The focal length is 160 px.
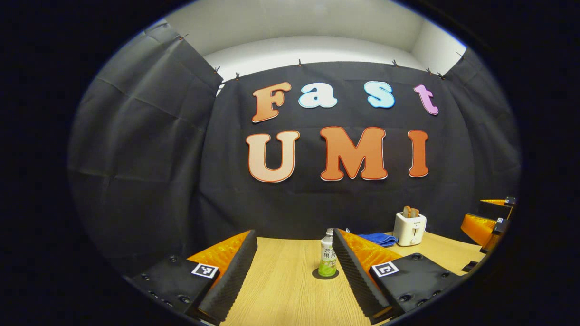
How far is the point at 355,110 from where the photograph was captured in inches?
29.54

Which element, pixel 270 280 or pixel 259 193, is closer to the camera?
pixel 270 280

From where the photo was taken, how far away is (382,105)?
0.723 meters

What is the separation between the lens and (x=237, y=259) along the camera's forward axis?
87mm

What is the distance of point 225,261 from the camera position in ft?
0.264

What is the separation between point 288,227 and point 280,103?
31.66 inches

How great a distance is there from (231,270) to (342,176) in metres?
0.694

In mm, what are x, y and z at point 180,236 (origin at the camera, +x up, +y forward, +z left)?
(-421, 537, 563)

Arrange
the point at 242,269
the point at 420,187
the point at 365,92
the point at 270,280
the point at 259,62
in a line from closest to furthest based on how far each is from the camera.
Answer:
the point at 242,269 < the point at 270,280 < the point at 420,187 < the point at 365,92 < the point at 259,62

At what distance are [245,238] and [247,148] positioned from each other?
76.7cm

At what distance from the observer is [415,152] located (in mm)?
627

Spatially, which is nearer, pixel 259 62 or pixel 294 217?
pixel 294 217

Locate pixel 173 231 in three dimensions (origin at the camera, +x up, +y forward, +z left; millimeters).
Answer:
(-374, 505, 577)

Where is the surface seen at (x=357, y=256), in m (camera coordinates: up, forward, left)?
(-0.078, 0.083, -0.050)

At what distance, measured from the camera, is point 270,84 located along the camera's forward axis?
0.909 metres

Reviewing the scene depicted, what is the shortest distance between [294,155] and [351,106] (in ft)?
1.510

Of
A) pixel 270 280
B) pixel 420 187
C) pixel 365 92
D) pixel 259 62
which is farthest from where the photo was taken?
pixel 259 62

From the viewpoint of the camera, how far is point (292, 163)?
0.759m

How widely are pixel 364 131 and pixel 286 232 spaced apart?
73.6 cm

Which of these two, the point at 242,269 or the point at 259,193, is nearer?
the point at 242,269

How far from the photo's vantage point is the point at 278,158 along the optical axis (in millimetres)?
782

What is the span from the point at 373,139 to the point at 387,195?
34.1cm

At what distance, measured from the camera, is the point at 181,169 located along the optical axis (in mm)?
652
